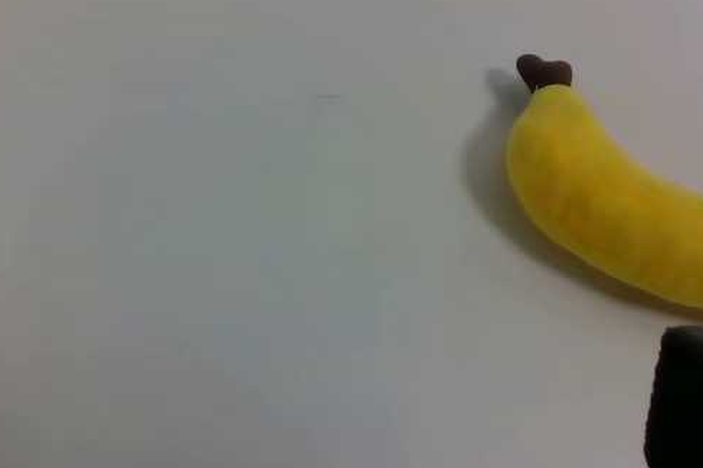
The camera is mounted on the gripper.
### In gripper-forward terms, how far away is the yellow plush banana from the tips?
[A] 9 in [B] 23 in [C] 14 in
[A]

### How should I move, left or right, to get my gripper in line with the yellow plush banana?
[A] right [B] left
[A]

